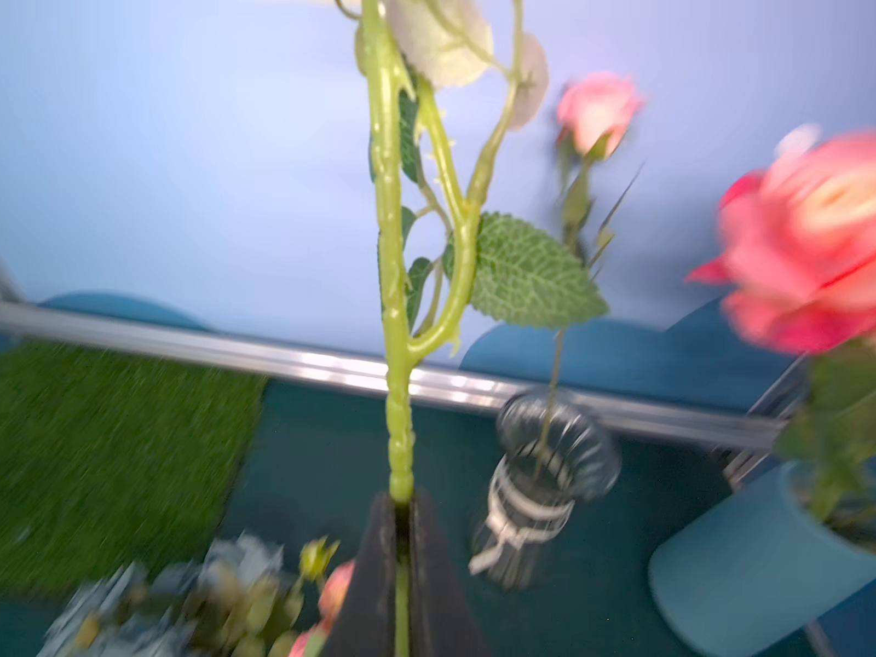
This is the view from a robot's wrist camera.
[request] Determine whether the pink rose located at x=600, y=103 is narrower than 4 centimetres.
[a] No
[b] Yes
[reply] [a]
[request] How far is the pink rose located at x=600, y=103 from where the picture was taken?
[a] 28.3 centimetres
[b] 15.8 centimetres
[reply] [a]
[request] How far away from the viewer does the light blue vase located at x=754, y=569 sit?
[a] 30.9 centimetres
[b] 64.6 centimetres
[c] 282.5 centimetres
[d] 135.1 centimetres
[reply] [a]
